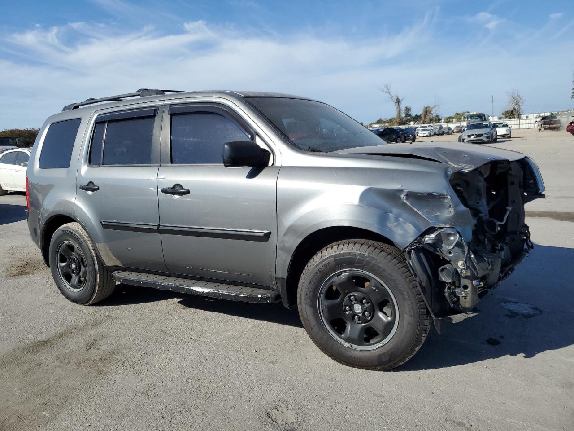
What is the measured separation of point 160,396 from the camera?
10.0ft

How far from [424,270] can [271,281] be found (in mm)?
1171

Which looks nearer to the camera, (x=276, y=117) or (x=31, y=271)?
(x=276, y=117)

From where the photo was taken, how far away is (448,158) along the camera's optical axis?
3168mm

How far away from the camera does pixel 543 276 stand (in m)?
4.86

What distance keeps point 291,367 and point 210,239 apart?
3.80ft

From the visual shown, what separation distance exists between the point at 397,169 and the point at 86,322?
3.18m

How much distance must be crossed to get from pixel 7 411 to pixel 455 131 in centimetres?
5969

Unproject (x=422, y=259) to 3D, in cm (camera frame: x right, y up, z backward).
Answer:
(84, -27, -292)

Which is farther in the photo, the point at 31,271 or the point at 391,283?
the point at 31,271

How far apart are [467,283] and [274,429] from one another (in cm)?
142

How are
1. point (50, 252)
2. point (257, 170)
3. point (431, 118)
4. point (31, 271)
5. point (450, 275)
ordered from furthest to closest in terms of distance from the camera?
point (431, 118), point (31, 271), point (50, 252), point (257, 170), point (450, 275)

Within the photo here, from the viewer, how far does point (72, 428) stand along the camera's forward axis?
2.76m

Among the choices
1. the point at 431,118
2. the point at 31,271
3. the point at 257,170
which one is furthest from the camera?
the point at 431,118

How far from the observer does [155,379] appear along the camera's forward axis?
327 cm

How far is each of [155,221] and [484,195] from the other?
259 centimetres

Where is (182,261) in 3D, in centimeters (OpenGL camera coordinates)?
(-88, -39, -398)

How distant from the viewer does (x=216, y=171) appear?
3.72 metres

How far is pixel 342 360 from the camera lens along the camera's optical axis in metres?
3.27

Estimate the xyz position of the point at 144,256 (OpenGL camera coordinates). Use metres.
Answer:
(-1.27, -0.37, -4.21)

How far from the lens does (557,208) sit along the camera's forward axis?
8.35 meters

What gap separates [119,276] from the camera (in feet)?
14.4

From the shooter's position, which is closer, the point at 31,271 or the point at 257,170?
the point at 257,170
